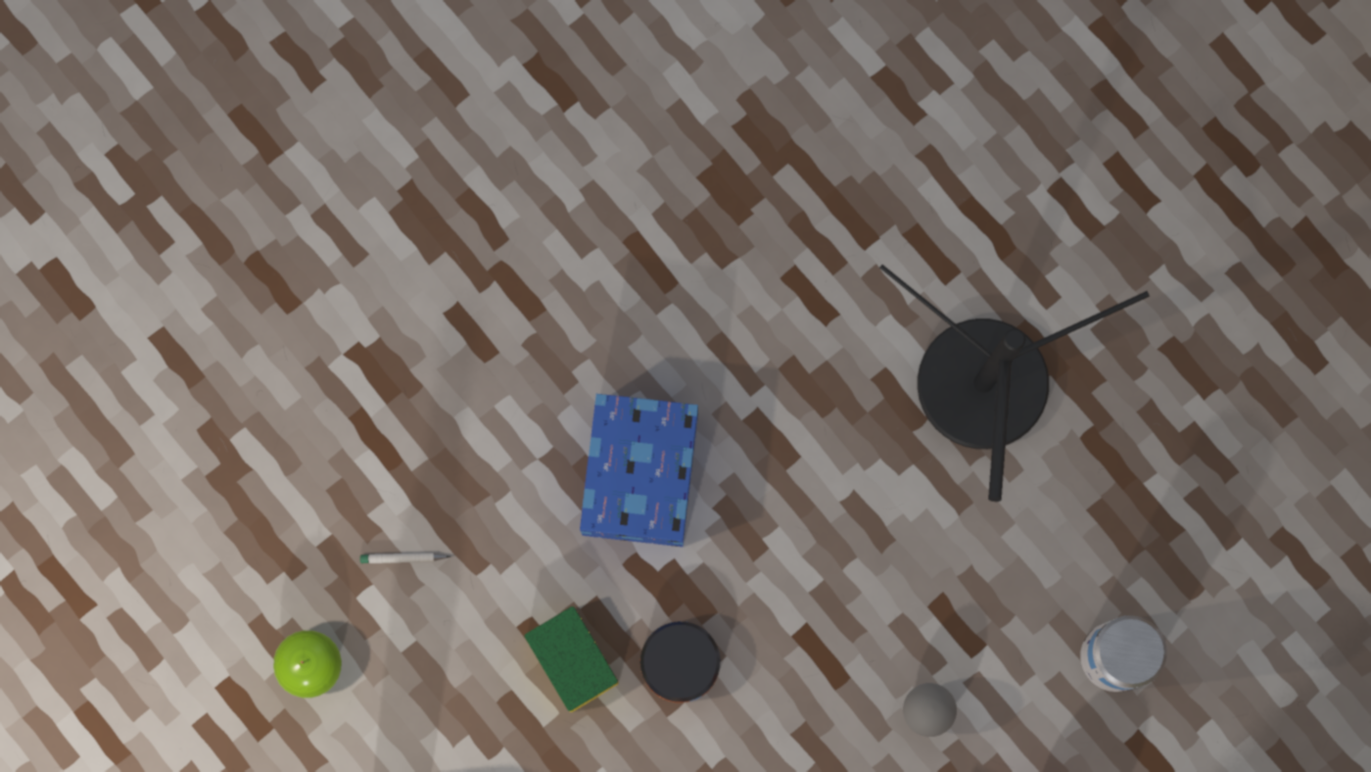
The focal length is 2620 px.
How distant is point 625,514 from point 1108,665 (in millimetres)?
523

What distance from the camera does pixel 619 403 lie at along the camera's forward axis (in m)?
2.765

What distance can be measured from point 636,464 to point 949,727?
1.407ft

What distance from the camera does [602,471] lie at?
9.035 feet

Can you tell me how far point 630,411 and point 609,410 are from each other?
22 mm

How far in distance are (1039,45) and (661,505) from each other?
0.669 metres

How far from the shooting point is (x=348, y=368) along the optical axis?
2.842m

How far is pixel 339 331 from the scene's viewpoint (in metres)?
2.849

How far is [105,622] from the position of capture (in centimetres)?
280.1

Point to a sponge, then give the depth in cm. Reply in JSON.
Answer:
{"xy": [571, 659], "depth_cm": 275.6}

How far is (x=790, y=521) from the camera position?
2.816m

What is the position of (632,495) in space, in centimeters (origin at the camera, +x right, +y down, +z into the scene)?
(-5.6, 11.5, 275.0)

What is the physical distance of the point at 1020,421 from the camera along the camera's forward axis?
2818mm

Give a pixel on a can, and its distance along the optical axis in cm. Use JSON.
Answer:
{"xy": [680, 661], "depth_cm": 275.8}

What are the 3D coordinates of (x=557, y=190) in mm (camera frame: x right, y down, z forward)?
(-140, -215, 2872)

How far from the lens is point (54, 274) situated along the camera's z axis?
2.859m
